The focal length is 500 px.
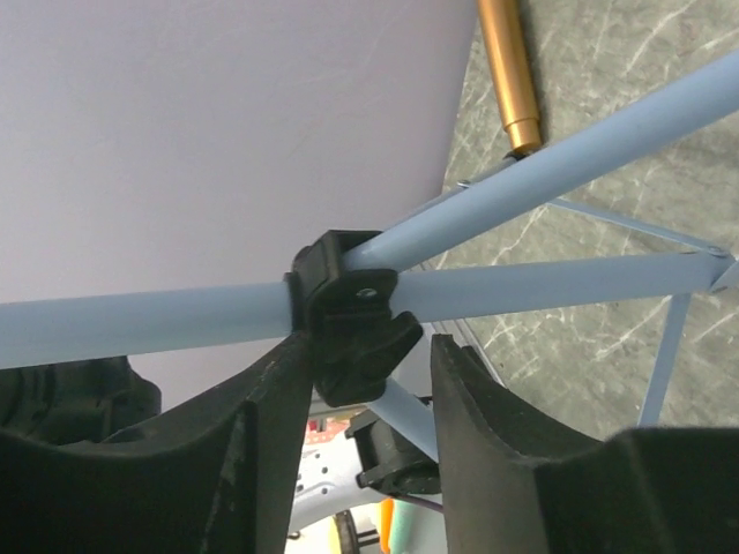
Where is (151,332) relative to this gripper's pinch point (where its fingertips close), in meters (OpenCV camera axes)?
(-0.066, -0.001, 0.004)

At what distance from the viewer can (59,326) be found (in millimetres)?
146

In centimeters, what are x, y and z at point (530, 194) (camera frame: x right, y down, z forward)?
(4.3, -2.2, 13.3)

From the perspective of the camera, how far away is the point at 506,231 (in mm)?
482

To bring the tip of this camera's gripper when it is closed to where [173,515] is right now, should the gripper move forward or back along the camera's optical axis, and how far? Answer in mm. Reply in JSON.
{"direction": "back", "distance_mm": 93}

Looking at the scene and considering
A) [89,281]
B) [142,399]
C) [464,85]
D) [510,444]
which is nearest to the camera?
[510,444]

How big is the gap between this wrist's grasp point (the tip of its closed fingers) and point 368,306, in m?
0.010

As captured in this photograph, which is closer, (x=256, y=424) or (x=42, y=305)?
(x=256, y=424)

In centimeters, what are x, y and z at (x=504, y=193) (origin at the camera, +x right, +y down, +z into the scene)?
(3.7, -2.3, 13.5)

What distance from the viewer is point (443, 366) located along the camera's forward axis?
110 mm

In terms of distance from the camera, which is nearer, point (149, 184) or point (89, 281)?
point (149, 184)

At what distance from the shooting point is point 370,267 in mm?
150

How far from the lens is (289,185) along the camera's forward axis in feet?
1.991

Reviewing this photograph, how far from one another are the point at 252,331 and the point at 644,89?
296 mm

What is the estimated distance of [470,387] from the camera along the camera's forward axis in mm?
94

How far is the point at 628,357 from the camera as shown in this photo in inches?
13.47

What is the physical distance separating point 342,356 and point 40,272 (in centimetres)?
57.8

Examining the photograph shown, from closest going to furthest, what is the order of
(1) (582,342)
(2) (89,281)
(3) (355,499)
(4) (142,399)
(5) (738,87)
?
(5) (738,87) → (4) (142,399) → (1) (582,342) → (3) (355,499) → (2) (89,281)

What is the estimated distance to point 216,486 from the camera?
0.064 meters

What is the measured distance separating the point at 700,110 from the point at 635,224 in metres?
0.229

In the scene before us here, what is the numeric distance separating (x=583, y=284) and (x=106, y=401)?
0.948 feet

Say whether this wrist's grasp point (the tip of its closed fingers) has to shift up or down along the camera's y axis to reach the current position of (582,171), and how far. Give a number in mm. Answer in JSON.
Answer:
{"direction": "up", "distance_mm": 45}

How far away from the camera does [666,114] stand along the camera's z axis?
11.7cm

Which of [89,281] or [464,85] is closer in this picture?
[464,85]

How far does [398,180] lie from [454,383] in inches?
22.14

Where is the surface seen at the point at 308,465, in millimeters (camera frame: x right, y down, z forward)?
(-57, 178, 476)

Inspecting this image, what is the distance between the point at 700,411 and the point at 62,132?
1.950 ft
